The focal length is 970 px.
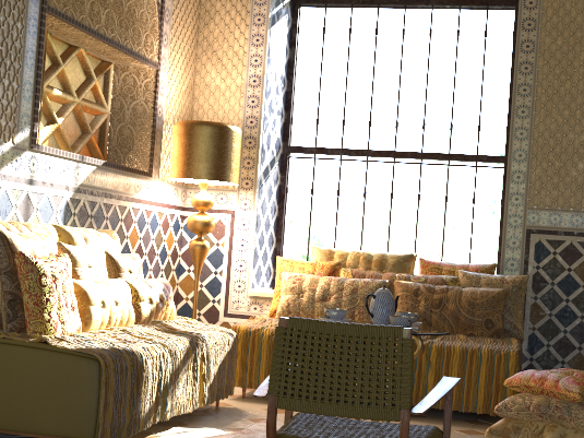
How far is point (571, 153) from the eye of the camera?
10254 mm

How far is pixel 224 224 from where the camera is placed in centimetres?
1121

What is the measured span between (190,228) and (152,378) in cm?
333

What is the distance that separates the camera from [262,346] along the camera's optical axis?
9.62m

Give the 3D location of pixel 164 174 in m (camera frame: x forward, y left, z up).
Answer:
(10.69, 1.40, 0.49)

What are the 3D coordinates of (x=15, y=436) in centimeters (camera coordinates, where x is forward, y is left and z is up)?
(714, 203, -160)

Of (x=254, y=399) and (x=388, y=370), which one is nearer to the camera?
(x=388, y=370)

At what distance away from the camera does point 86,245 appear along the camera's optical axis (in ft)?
27.7

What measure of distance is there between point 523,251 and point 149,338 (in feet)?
15.0

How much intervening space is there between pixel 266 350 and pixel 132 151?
8.19 ft

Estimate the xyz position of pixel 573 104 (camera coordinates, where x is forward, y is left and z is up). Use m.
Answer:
(10.28, -3.01, 1.22)

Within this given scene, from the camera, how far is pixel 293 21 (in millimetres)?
12121

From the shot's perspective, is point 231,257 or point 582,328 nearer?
point 582,328

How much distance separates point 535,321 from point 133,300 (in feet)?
14.5

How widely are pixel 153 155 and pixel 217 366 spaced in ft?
8.88

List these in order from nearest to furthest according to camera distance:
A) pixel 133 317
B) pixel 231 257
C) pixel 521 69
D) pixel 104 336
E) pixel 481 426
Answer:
pixel 104 336, pixel 133 317, pixel 481 426, pixel 521 69, pixel 231 257

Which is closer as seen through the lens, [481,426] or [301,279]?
[481,426]

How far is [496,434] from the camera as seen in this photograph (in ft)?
26.5

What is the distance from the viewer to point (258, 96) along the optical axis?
1118 cm

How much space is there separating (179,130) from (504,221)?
11.9ft

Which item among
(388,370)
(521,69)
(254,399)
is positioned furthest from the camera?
(521,69)

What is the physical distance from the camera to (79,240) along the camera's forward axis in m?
8.32

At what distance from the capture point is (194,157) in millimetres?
10118
